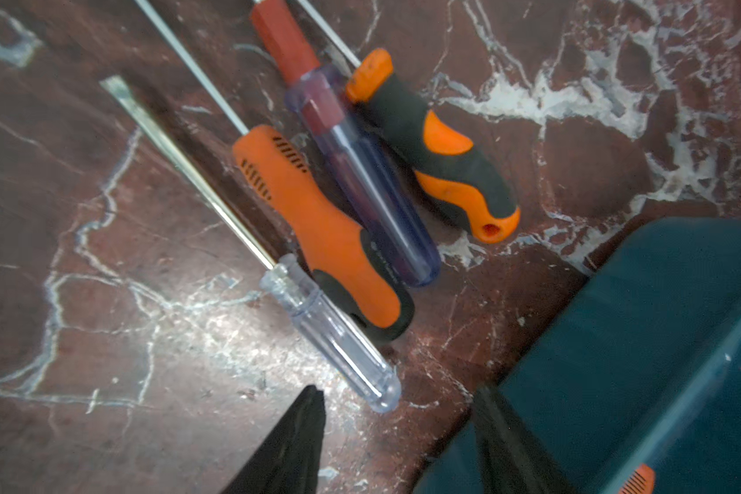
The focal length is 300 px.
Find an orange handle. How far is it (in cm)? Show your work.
Pixel: (353, 274)
Opposite edges: (254, 128), (395, 336)
Apparent size = sqrt((395 - 254)^2 + (336 - 128)^2) = 251 px
True size ≈ 8.0 cm
Distance = focal length * true size / apparent size = 300 * 8.0 / 251 = 9.6 cm
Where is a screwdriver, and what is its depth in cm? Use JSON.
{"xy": [465, 186], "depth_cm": 10.5}
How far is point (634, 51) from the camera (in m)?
0.143
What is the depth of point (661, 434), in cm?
8.9
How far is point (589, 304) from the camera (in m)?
0.142
